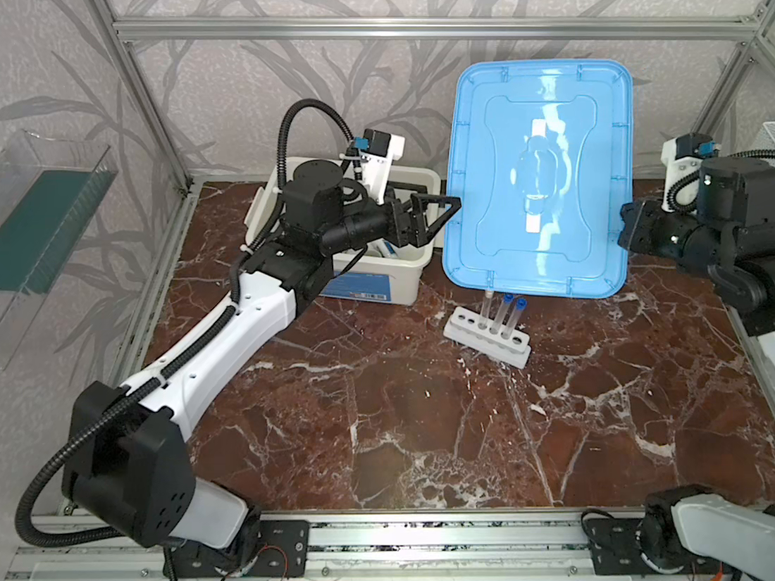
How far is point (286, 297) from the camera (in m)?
0.555
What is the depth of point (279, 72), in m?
1.068
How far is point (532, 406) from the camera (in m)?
0.895
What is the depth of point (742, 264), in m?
0.470
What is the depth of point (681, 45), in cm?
103.4
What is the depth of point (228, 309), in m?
0.524
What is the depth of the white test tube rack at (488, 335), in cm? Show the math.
Edges: (445, 317), (531, 353)
Actual size ≈ 16.5 cm
Size in the image = √((531 − 445)² + (353 − 317)²) = 93 px
Focal length ≈ 520 px
Depth = focal length × actual size / size in the image = 520 × 16.5 / 93 = 92.3 cm
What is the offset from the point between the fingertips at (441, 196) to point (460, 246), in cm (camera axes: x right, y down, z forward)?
2.9, 7.1, 1.8
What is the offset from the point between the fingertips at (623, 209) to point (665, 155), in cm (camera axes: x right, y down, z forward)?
1.4, -6.3, -8.5
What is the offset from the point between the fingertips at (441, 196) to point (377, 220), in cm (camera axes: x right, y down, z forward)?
-8.7, 3.4, -6.6
